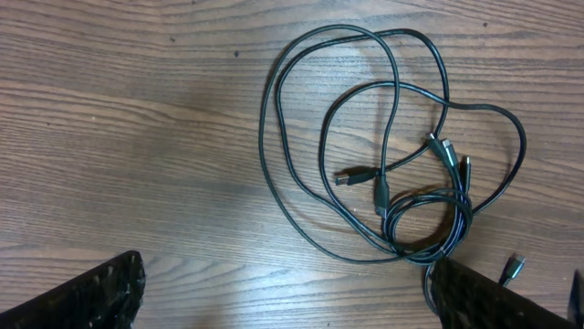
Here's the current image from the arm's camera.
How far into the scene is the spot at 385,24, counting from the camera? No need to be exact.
28 centimeters
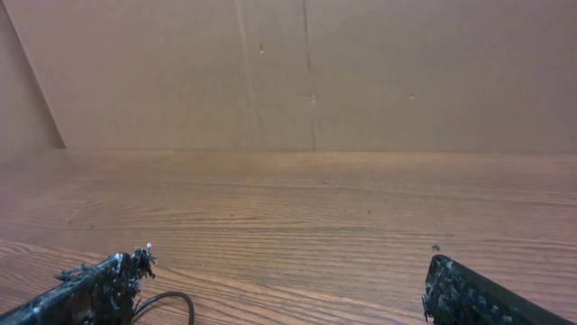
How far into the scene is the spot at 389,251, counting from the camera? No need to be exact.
35 centimeters
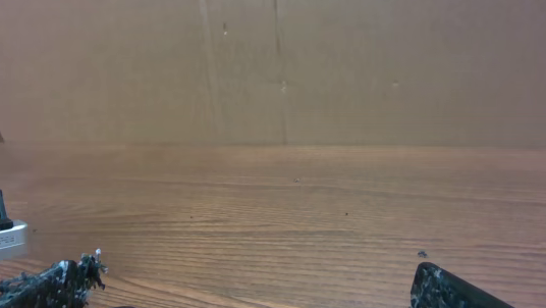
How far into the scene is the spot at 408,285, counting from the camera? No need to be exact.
32 centimeters
